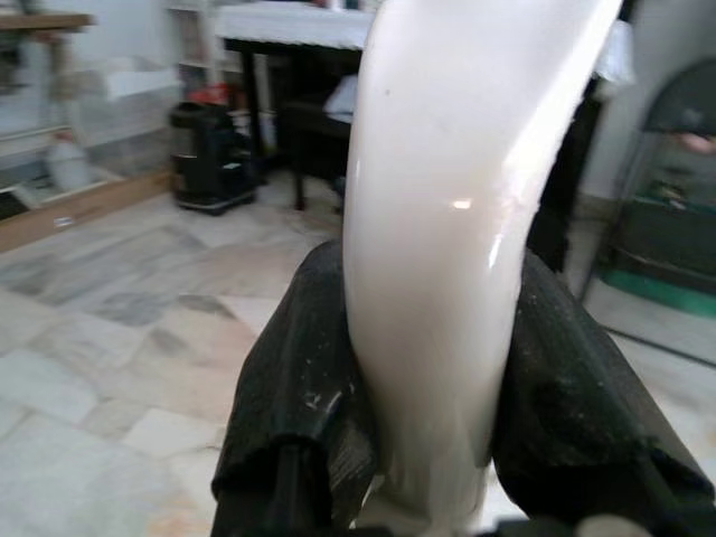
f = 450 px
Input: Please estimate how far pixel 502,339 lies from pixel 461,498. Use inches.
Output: 1.0 in
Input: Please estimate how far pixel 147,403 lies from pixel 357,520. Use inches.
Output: 43.6 in
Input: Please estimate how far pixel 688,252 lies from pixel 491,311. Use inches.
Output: 42.3 in
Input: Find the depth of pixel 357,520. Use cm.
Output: 6.6 cm
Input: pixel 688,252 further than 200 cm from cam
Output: No
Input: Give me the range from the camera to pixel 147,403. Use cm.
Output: 102.3 cm
